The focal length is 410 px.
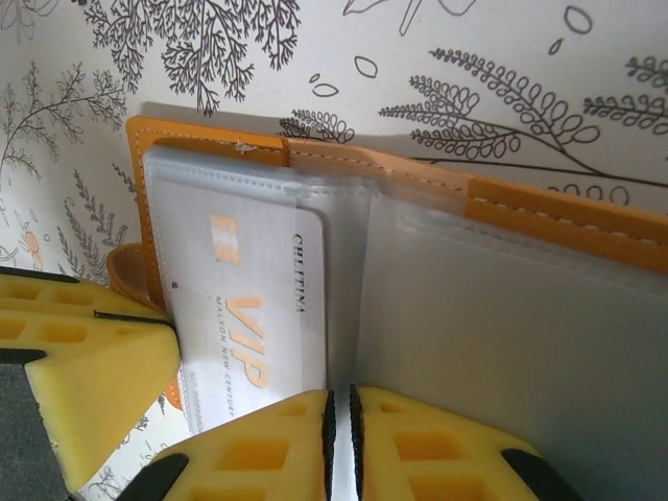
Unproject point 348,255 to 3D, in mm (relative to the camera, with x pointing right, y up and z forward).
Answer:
(2, -1, 78)

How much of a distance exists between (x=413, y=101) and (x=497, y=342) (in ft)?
0.146

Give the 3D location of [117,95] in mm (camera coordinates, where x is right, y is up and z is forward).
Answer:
(-67, 47, 123)

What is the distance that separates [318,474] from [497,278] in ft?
0.134

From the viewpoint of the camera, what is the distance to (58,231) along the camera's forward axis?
0.577ft

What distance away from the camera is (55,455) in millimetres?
91

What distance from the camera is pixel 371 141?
3.17 inches

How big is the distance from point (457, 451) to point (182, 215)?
0.257 feet

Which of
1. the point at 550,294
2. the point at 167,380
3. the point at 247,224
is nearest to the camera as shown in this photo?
the point at 550,294

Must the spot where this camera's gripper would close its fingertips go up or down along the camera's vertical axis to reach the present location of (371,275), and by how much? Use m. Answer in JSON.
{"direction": "up", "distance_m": 0.031}

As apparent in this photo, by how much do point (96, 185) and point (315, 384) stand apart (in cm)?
11.2

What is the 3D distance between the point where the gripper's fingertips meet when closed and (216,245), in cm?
4.7

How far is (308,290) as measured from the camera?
0.271 feet

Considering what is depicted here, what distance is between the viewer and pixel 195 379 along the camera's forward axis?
12.2 centimetres

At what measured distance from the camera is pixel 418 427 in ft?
0.233

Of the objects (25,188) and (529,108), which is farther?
(25,188)

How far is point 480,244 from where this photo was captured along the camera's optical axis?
0.212 feet

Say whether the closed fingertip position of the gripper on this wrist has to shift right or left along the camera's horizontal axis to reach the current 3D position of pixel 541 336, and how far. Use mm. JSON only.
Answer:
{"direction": "right", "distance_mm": 30}

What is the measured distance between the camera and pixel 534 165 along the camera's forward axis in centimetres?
6.5

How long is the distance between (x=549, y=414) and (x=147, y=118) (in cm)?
11.8

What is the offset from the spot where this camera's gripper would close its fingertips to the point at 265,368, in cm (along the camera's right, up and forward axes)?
(-1.9, 0.7, 0.6)

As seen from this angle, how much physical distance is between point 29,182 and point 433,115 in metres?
0.186

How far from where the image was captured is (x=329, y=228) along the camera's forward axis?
76 mm

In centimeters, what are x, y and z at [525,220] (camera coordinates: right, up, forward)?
(2.9, 0.5, 6.3)

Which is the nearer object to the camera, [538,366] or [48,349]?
[538,366]

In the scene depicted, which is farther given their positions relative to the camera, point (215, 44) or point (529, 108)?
point (215, 44)

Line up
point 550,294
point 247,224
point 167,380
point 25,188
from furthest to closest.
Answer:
1. point 25,188
2. point 167,380
3. point 247,224
4. point 550,294
